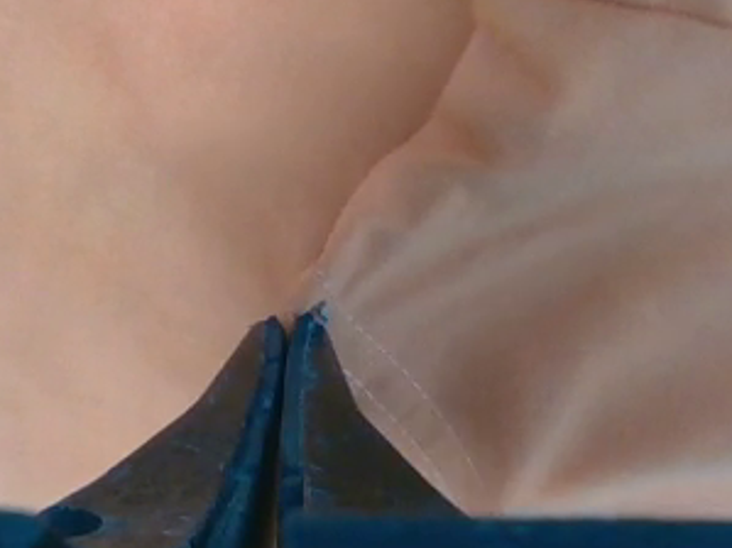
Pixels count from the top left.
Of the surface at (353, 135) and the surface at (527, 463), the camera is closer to the surface at (353, 135).
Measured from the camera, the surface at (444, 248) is 156 mm away.
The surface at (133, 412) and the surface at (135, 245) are 35 mm apart.
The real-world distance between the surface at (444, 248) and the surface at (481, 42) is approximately 33 mm.
